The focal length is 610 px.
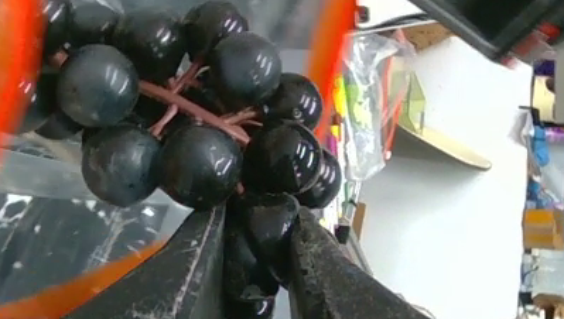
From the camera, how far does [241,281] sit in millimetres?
128

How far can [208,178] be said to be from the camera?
0.13 m

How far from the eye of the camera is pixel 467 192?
285.5 cm

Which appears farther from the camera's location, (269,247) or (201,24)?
(201,24)

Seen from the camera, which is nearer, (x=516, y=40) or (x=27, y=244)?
(x=516, y=40)

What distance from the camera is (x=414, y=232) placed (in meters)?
2.81

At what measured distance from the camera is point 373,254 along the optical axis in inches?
110.12

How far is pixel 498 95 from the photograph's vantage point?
3010mm

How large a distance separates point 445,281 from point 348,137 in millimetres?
1956

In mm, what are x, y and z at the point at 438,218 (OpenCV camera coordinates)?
(714, 265, 2824)

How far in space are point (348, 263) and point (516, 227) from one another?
288.4 cm

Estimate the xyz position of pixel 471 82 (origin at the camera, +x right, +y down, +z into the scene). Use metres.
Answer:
(0.946, -0.388, 3.070)

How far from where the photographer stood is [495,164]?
2.89 m

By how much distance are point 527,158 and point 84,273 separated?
275.2 cm

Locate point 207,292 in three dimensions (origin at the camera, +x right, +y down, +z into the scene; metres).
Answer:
(-0.011, 0.019, 0.088)

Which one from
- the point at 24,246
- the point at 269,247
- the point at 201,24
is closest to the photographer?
the point at 269,247

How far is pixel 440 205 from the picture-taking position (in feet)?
9.34

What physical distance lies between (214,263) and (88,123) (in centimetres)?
4.7

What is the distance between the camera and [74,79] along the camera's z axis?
12.7 centimetres

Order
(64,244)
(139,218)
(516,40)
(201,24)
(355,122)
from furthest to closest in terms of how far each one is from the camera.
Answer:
1. (355,122)
2. (139,218)
3. (64,244)
4. (516,40)
5. (201,24)

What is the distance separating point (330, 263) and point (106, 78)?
0.207 feet

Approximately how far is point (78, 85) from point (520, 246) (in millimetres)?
2863

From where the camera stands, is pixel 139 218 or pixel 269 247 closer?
pixel 269 247
